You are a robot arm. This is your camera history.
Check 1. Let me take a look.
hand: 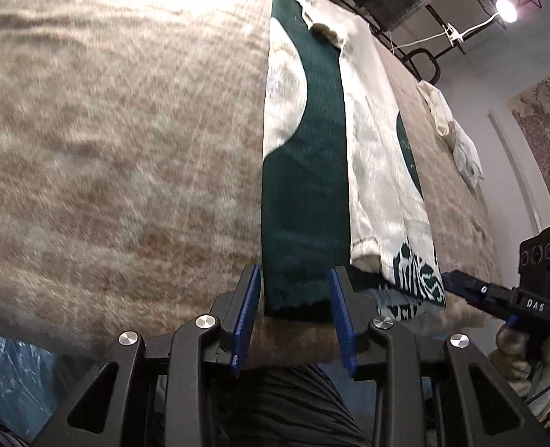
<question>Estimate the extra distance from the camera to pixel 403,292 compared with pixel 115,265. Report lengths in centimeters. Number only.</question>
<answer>7.6</answer>
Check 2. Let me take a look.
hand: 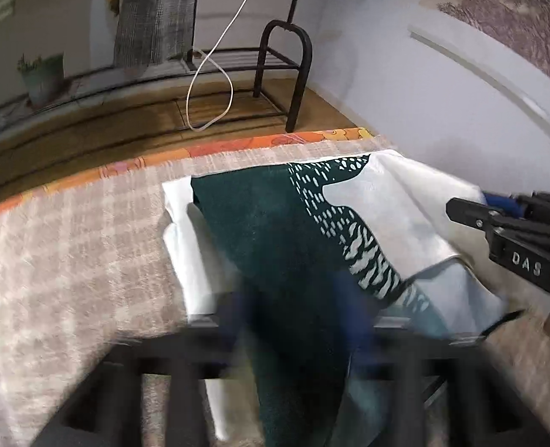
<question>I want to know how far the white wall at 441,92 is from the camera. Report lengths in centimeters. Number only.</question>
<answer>65.4</answer>
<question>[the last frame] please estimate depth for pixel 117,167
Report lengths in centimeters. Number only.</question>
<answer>23.9</answer>
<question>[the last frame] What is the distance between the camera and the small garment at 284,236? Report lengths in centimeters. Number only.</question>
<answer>15.2</answer>
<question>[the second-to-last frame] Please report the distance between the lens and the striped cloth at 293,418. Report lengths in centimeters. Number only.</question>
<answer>23.1</answer>
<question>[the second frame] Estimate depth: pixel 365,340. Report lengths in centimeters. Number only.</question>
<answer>7.5</answer>
